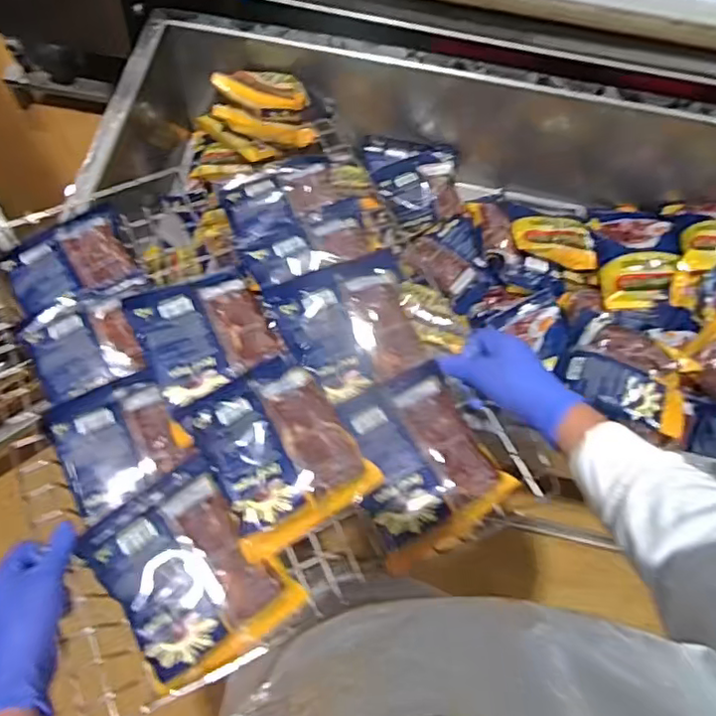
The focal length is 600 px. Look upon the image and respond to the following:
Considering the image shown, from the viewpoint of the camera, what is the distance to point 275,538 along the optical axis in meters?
0.556

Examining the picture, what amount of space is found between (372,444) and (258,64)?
0.600 metres

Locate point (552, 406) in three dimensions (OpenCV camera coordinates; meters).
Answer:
(0.168, 0.042, 0.540)

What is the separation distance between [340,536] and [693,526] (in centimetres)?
29.8

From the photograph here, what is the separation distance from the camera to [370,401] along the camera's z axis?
0.615m

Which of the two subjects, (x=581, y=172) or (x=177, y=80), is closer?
(x=177, y=80)

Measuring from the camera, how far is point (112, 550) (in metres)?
0.526

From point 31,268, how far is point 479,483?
529 millimetres

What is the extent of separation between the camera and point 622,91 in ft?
2.700

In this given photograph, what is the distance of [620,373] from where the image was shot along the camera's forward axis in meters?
0.833

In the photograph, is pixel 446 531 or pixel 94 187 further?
pixel 94 187

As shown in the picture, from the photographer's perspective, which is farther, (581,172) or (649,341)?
(581,172)

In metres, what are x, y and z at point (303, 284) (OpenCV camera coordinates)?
(-0.060, -0.079, 0.634)

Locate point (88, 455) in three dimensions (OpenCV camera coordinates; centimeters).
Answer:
(-25.3, 9.1, 54.3)

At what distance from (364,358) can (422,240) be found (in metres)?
0.379

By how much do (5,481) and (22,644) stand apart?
107.0 centimetres

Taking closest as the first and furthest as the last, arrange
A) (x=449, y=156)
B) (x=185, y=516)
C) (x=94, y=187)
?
(x=185, y=516)
(x=94, y=187)
(x=449, y=156)

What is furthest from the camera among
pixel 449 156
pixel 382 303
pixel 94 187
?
pixel 449 156

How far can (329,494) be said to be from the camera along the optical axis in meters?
0.568

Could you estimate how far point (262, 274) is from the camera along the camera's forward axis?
65.3 cm

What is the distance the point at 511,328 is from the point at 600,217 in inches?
8.99

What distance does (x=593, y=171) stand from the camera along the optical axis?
1003 millimetres

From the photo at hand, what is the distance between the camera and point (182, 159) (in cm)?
98.1
